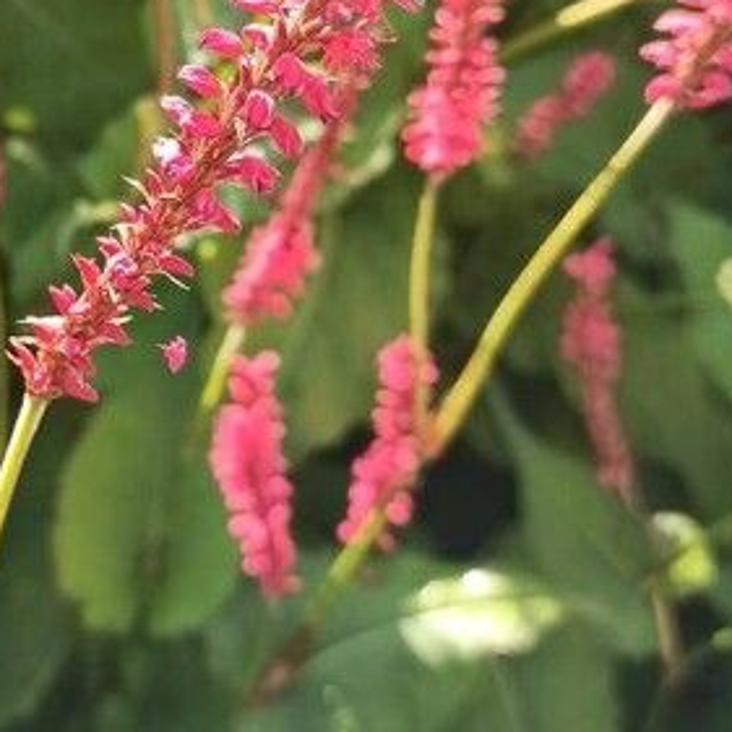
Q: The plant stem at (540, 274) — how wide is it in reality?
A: 0.4 cm.
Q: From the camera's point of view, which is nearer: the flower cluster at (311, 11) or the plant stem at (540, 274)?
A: The flower cluster.
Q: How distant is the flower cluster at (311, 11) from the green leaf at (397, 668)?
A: 24.0 cm.
